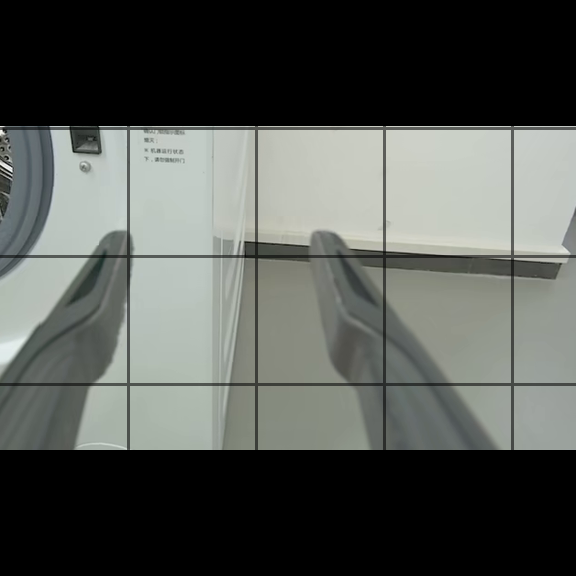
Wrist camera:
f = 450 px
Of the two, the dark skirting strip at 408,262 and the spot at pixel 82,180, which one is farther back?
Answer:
dark skirting strip at 408,262
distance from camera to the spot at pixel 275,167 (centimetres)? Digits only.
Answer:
93.8
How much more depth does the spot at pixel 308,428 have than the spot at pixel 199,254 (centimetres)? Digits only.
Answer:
37.4
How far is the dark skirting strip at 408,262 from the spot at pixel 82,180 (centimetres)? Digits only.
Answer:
84.3
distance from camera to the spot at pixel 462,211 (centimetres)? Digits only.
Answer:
98.4
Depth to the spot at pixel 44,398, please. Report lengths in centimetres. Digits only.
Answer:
6.8
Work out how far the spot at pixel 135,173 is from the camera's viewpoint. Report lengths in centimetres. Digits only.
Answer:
30.7
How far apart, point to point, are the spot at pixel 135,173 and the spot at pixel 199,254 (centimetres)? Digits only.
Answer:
8.1
